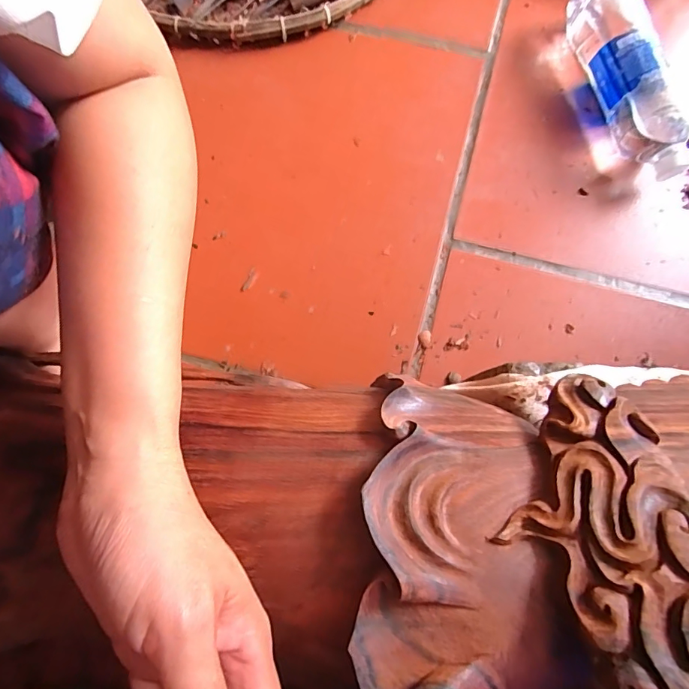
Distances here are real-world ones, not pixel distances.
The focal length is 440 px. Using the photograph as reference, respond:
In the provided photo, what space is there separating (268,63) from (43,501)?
0.497 meters

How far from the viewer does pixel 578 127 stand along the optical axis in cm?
49.7

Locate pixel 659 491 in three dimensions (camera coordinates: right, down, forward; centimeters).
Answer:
(13.3, 6.3, 19.6)

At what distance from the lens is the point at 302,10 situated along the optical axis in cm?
48.5

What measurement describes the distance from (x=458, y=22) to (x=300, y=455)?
0.537m

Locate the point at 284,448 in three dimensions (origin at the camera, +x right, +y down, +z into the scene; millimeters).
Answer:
(-33, 55, 229)

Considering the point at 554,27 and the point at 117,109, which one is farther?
the point at 554,27

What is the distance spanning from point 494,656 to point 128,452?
17.1 cm

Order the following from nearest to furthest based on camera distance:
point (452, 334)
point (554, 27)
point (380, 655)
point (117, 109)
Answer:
point (380, 655), point (117, 109), point (452, 334), point (554, 27)

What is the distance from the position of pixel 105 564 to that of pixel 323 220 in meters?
0.394

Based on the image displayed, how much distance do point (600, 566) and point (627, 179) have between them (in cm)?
44.1

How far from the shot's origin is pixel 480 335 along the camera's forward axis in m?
0.451

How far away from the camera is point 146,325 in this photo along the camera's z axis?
0.614 ft

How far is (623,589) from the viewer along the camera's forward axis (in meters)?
0.177

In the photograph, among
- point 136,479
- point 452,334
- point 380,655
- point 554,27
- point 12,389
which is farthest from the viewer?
point 554,27

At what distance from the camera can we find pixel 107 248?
0.628 feet

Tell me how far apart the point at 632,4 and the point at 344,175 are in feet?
1.062

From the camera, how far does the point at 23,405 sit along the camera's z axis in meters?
0.255

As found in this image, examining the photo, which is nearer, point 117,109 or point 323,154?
point 117,109

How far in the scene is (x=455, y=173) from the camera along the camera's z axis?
1.588 ft

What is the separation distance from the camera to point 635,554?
0.182 meters

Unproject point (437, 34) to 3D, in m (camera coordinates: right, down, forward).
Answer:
(0.104, -0.355, 0.528)
